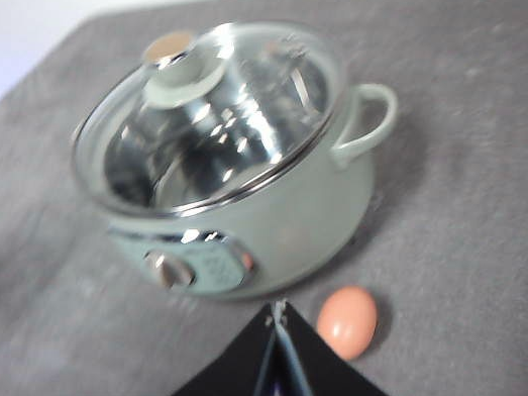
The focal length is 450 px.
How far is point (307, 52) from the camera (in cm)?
38.8
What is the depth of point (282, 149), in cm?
47.0
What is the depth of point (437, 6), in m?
0.610
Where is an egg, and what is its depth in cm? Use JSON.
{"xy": [347, 320], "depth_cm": 33.3}
